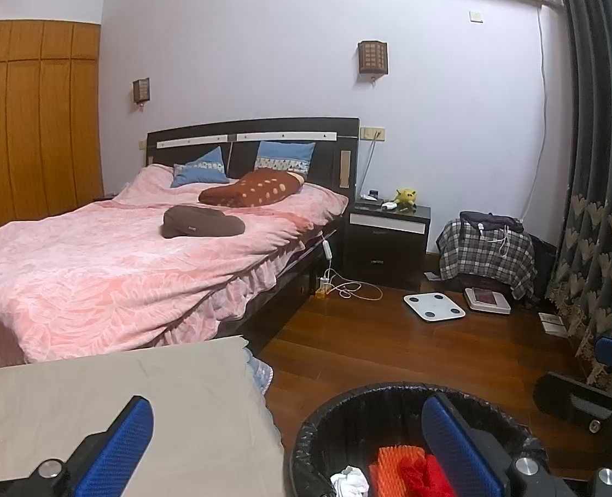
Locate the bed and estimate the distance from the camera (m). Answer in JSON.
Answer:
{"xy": [134, 262], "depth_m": 0.910}

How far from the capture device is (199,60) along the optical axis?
2.43 meters

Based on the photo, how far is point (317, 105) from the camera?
2.23 meters

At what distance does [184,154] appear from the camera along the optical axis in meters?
2.64

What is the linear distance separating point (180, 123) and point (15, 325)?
2479mm

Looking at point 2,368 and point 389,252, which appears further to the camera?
point 389,252

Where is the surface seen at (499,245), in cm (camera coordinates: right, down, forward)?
(115.6, -5.9, 178.0)

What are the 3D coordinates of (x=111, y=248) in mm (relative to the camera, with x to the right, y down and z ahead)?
(-676, -21, 1038)

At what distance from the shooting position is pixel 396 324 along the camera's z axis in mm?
1592

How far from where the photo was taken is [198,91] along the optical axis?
2514 mm

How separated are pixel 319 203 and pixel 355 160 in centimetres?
49.5

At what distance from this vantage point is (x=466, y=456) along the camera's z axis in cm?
7.3

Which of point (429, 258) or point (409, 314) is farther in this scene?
point (429, 258)

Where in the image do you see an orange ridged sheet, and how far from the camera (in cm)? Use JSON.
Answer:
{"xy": [396, 481], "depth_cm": 38.4}

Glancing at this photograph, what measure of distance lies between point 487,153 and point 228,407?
6.998 ft

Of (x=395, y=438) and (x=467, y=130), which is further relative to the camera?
(x=467, y=130)

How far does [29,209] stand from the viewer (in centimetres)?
238.1

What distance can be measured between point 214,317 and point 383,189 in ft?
5.12

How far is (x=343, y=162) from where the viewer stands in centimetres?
221.4
